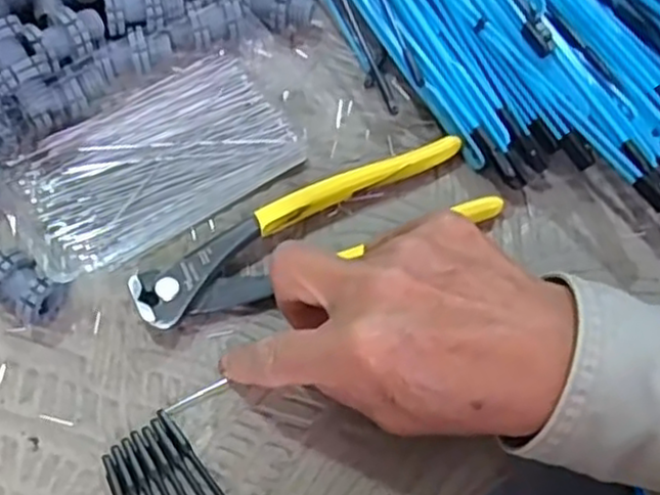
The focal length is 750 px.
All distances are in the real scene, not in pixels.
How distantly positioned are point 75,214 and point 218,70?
105 millimetres

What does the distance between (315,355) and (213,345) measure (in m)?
0.075

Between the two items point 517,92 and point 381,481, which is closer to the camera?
point 381,481

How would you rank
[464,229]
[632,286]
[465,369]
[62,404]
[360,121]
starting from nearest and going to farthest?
1. [465,369]
2. [464,229]
3. [62,404]
4. [632,286]
5. [360,121]

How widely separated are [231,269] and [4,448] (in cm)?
11.8

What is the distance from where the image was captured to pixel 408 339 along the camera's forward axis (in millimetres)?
240

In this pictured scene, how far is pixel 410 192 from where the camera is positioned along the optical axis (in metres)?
0.359

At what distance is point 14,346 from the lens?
12.07 inches

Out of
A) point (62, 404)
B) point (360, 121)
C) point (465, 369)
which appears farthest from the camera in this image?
point (360, 121)

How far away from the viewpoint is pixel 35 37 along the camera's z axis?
33.1 cm

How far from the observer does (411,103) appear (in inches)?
14.97

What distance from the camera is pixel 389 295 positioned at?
248 millimetres

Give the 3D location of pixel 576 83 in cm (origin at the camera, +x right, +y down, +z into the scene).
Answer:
(11.4, -7.5, 35.4)

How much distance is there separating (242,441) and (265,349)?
0.050 m

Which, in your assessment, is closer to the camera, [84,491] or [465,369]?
[465,369]

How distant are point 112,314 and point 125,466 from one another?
0.067 m

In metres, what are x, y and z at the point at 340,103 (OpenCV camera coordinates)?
(0.005, -0.071, 0.378)

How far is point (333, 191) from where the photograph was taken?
33.9 centimetres

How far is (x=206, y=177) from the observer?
1.153ft

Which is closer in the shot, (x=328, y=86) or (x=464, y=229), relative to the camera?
(x=464, y=229)

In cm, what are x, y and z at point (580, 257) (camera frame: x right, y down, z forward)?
(11.4, 0.5, 34.5)

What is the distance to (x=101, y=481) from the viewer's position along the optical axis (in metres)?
0.283

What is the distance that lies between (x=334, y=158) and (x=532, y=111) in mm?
95
